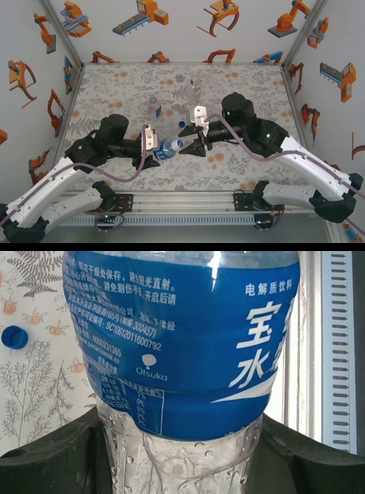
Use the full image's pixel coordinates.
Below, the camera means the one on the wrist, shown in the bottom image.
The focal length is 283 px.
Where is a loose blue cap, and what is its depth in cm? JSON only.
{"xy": [14, 336], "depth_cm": 37.7}
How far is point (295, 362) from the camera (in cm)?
35.5
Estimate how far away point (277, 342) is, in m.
0.071
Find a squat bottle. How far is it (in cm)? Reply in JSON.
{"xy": [185, 336], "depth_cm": 6.1}
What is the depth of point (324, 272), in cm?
37.4
